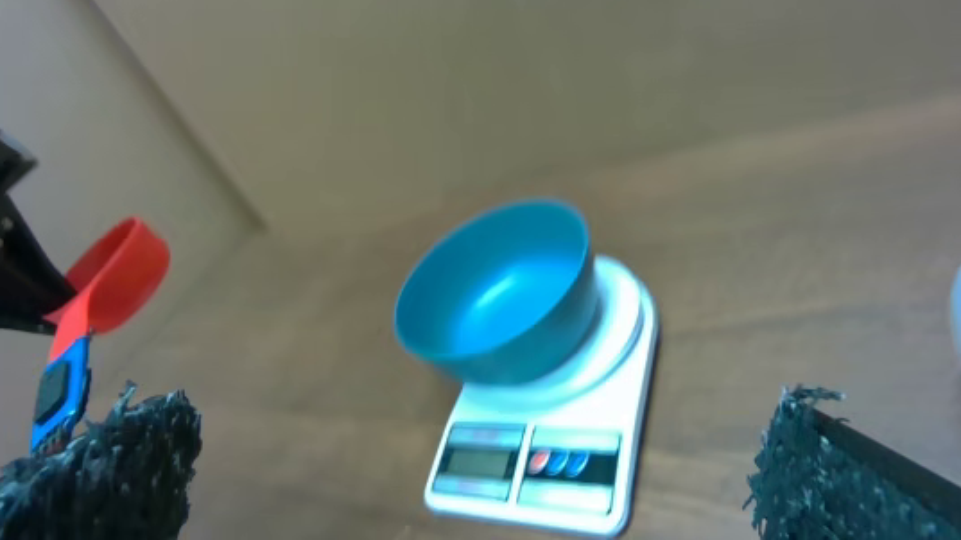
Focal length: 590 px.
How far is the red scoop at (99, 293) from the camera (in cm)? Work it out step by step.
Actual span ≈ 6.9 cm
Opposite edges: (54, 339), (157, 236)
Span in pixels = √((157 − 54)² + (339 − 236)²) = 146 px
Distance = focal length × actual span ÷ span in pixels = 590 × 6.9 ÷ 146 = 27.9 cm
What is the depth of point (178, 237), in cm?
99.1
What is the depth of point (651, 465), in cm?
37.6
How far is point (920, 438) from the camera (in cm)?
31.5
